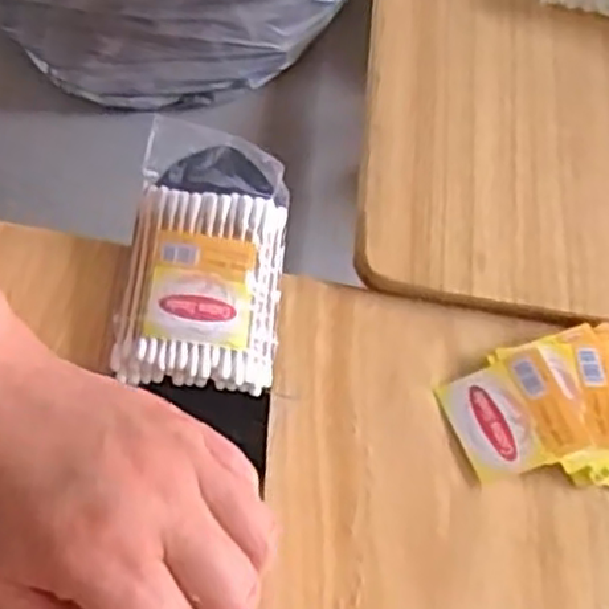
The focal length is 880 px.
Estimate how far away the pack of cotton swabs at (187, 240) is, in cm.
35.2
